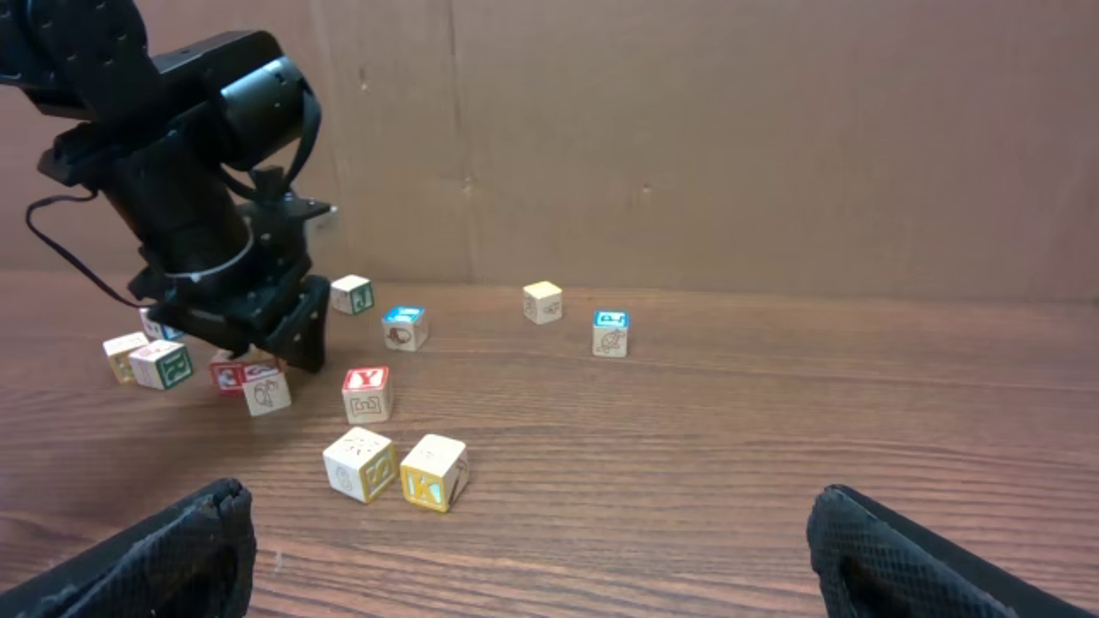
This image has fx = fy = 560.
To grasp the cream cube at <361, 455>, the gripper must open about 1.7 inches.
